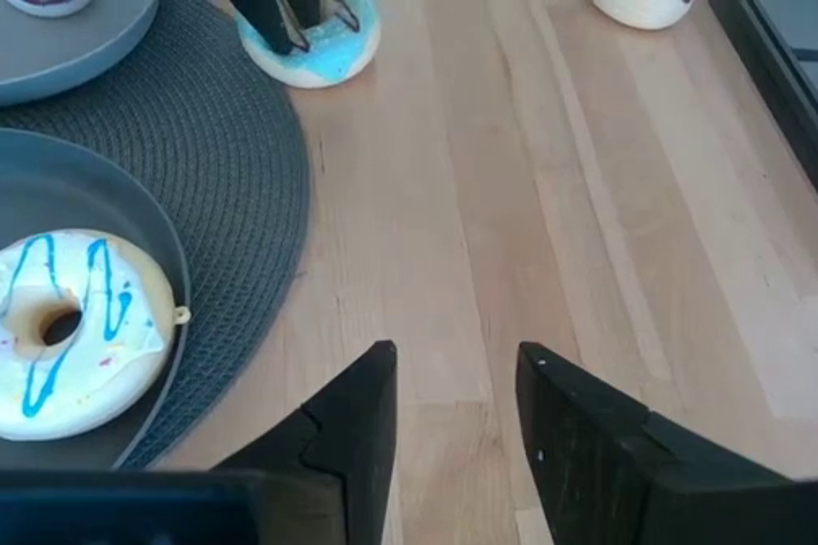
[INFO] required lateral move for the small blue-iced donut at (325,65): left
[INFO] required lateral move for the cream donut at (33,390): left
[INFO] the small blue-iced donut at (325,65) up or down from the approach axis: up
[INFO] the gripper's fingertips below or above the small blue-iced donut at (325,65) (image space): below
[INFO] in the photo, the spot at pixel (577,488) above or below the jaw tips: below
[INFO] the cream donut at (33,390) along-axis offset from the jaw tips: 6 cm
